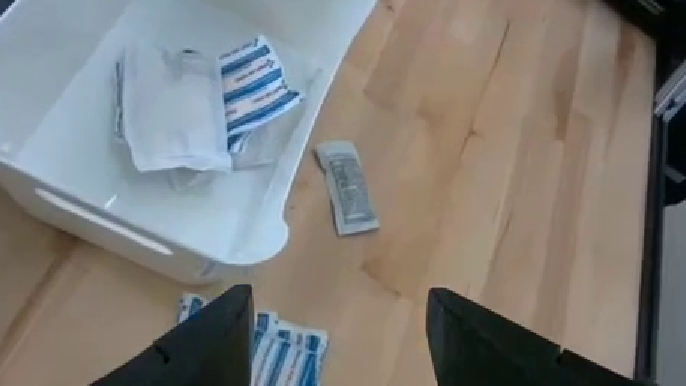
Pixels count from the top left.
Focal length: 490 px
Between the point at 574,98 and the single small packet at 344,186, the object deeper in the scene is the point at 574,98.
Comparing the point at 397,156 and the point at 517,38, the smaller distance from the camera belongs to the point at 397,156.
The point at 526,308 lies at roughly 348 millimetres from the camera.
